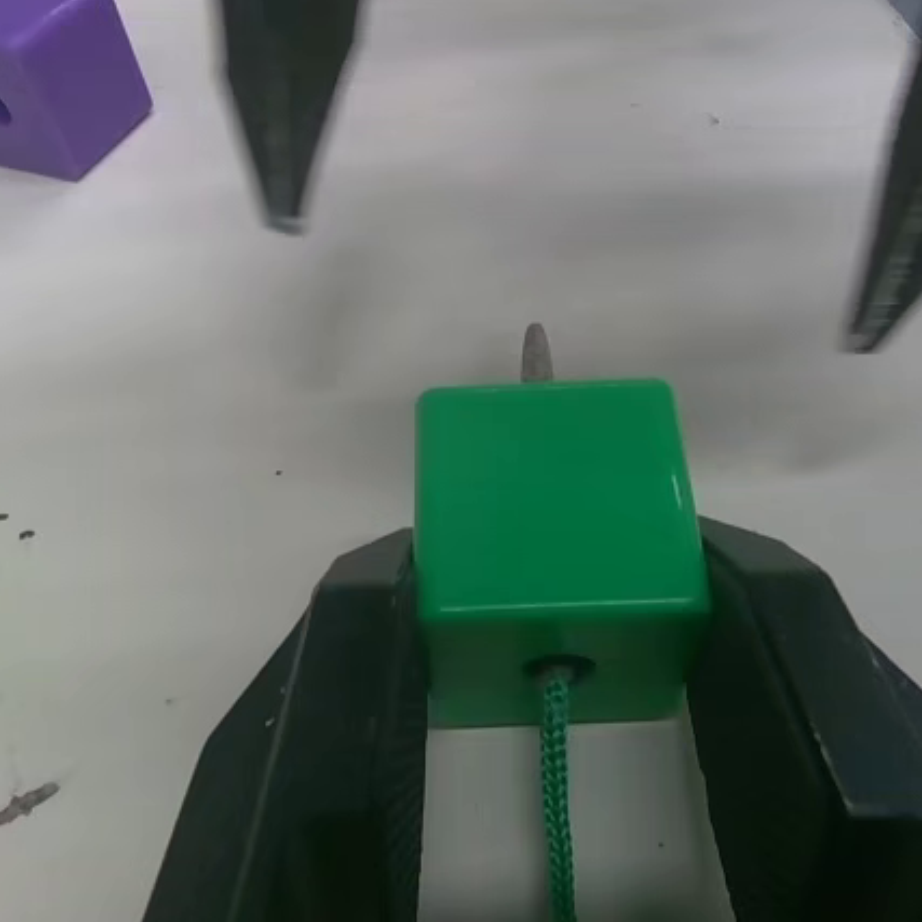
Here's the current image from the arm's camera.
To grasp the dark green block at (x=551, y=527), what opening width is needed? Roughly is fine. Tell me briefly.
Maybe 3 cm.
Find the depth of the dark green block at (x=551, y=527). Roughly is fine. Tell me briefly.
8 cm or so.
